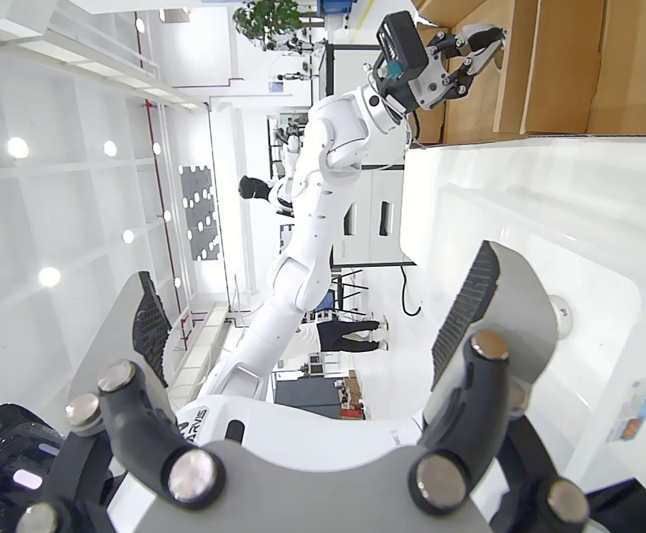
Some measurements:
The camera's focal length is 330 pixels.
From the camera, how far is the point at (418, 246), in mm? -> 785 millimeters
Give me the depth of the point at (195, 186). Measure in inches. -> 254 inches
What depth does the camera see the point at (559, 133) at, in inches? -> 12 inches
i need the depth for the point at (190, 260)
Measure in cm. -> 698 centimeters
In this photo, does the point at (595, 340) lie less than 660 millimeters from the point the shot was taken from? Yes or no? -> yes
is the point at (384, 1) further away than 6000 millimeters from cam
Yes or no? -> no
